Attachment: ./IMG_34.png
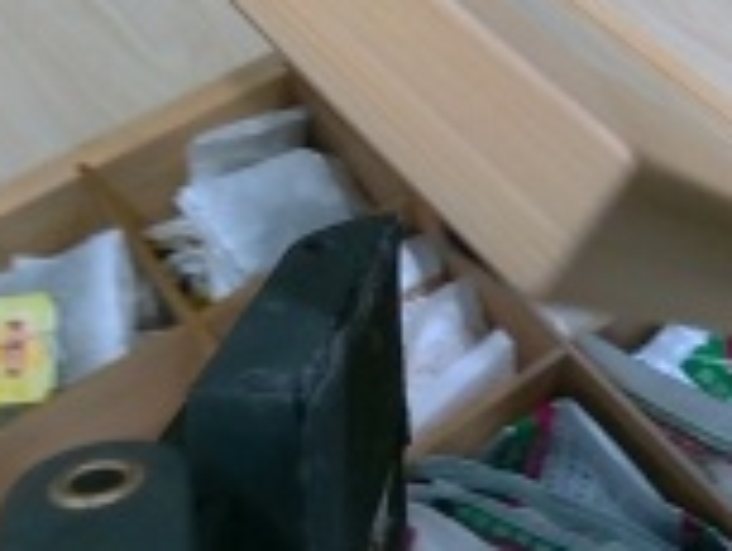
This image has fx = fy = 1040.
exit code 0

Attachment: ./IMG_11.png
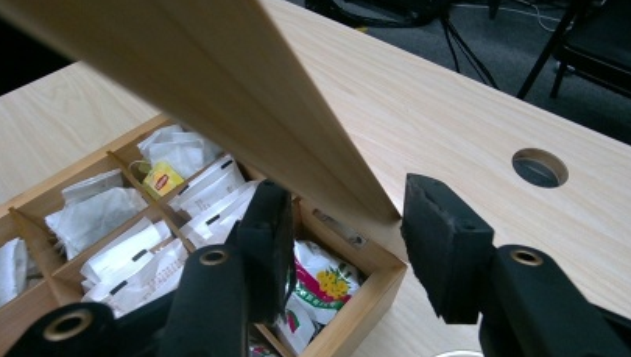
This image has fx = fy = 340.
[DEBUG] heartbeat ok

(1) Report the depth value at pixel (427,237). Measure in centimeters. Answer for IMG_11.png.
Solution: 8.3 cm
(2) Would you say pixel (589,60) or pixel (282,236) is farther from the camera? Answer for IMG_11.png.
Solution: Pixel (589,60)
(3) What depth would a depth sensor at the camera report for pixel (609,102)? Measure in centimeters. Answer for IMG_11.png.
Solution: 125.5 cm
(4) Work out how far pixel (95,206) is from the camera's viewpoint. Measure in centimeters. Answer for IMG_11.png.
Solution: 23.2 cm
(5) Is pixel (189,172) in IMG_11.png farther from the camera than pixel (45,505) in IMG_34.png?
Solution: Yes
